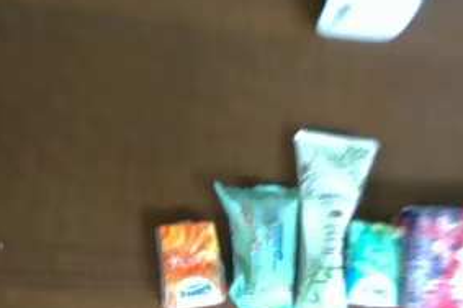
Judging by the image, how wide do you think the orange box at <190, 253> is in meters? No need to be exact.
0.05

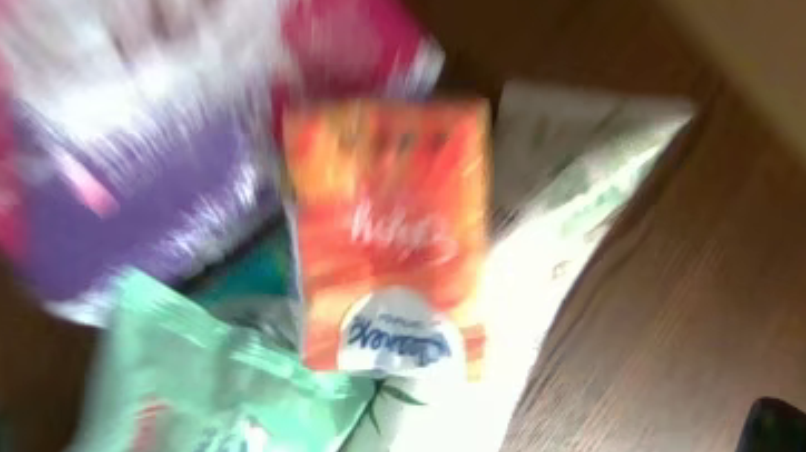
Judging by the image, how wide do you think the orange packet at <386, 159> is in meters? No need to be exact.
0.05

